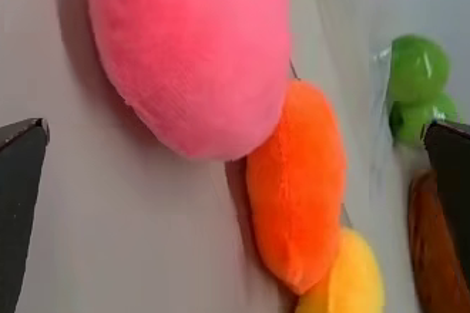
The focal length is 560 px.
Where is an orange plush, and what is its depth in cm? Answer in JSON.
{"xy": [295, 172], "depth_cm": 24.8}
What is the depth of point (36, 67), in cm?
16.2
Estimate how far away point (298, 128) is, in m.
0.248
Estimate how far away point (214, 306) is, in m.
0.228
